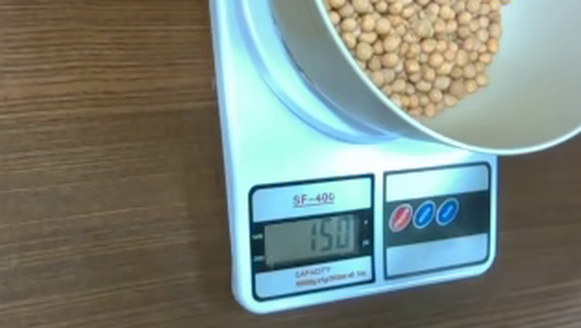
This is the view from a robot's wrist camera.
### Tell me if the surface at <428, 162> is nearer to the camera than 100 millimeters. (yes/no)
No.

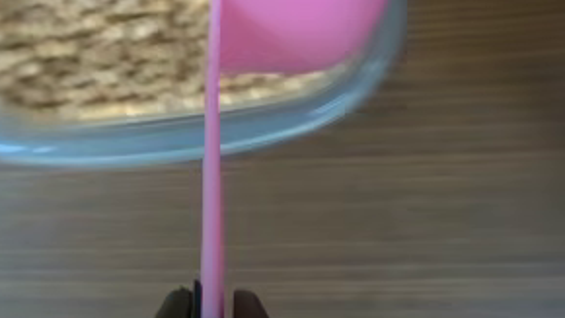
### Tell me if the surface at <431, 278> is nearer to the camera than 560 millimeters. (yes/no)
Yes.

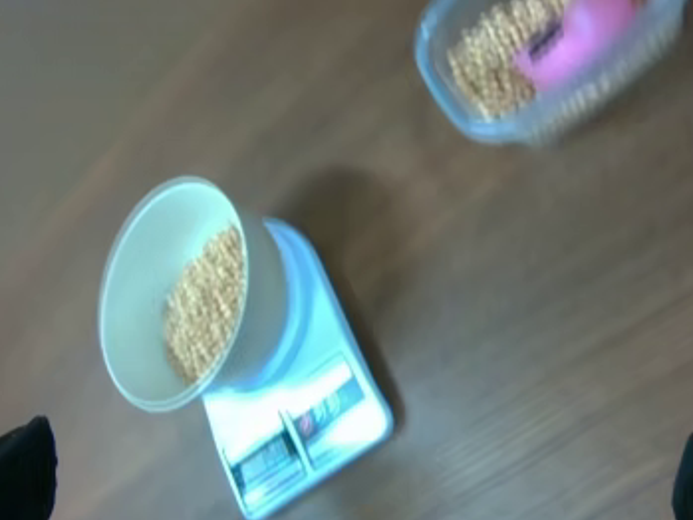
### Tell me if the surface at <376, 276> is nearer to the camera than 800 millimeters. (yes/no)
Yes.

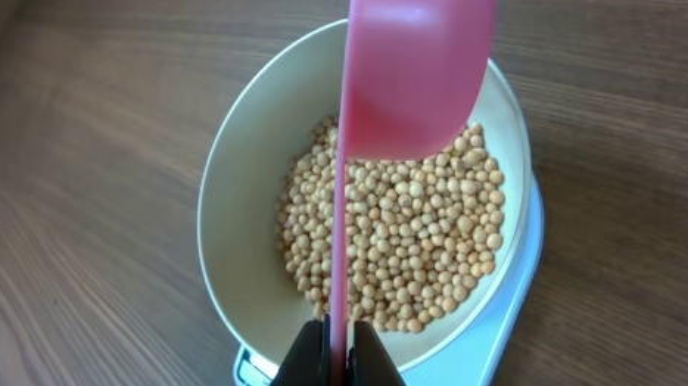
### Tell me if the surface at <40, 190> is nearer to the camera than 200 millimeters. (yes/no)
No.

